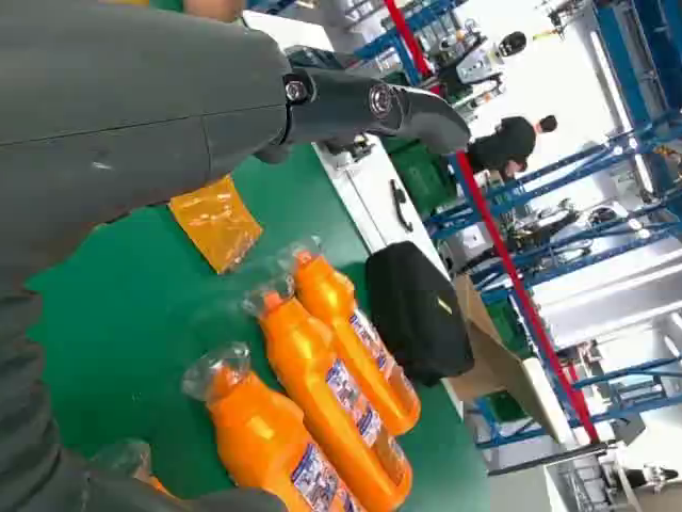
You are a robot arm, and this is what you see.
**Question:** How far from the camera would you say the surface at (x=190, y=395) is?
**Answer:** ~14.8 in

**Question:** How far from the camera would you say the surface at (x=290, y=37) is?
**Answer:** ~38.1 in

**Question:** How far from the camera would you say the surface at (x=61, y=413) is?
**Answer:** ~11.9 in

**Question:** How far from the camera would you say the surface at (x=274, y=482) is?
**Answer:** ~14.3 in

**Question:** distance from the surface at (x=61, y=413) to the surface at (x=290, y=37)?
**Answer:** ~34.5 in

**Question:** How far are the surface at (x=274, y=482) and the surface at (x=190, y=395) from each other?
**Answer:** ~3.9 in

